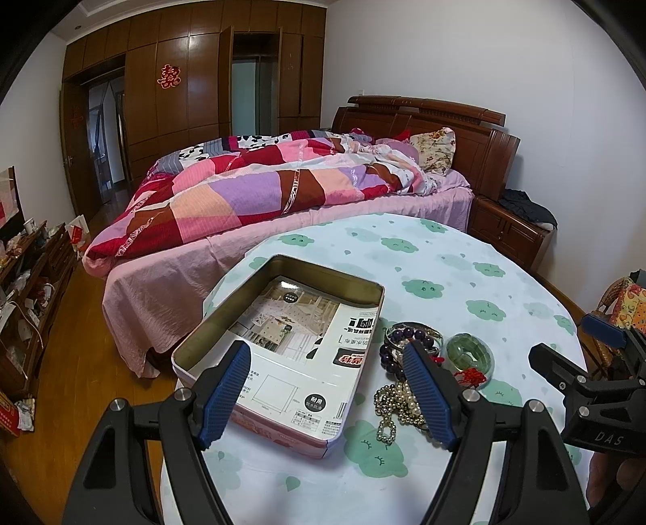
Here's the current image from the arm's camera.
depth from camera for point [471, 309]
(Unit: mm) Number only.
311

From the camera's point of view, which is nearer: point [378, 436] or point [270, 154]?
point [378, 436]

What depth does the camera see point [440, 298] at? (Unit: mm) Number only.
329

